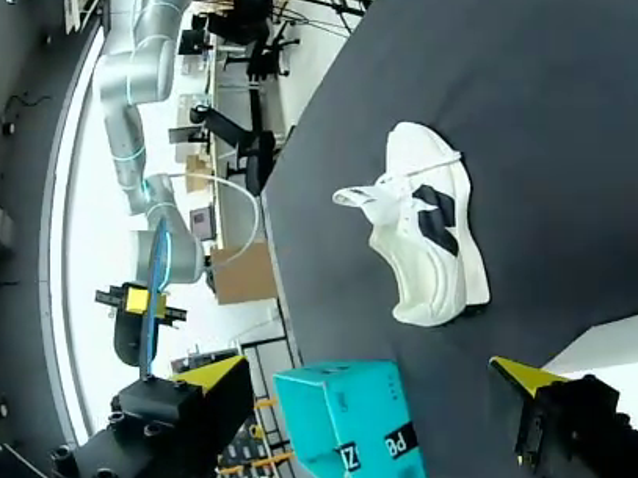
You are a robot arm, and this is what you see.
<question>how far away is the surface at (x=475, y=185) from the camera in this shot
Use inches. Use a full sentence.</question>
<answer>The surface at (x=475, y=185) has a depth from the camera of 15.5in.</answer>
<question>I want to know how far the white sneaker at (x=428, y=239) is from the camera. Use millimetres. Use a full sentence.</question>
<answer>The distance between the lens and the white sneaker at (x=428, y=239) is 377mm.</answer>
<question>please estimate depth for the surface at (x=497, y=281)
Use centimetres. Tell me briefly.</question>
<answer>The surface at (x=497, y=281) is at a depth of 37.4cm.</answer>
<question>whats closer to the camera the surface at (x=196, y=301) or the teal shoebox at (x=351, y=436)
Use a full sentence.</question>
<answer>Depth-wise, of the surface at (x=196, y=301) and the teal shoebox at (x=351, y=436), the nearer is the teal shoebox at (x=351, y=436).</answer>
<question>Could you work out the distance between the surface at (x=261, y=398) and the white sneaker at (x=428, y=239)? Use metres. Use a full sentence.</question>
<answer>The estimated distance from the white sneaker at (x=428, y=239) to the surface at (x=261, y=398) is 3.293m.</answer>
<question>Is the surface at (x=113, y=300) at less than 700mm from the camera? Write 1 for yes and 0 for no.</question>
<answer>1</answer>
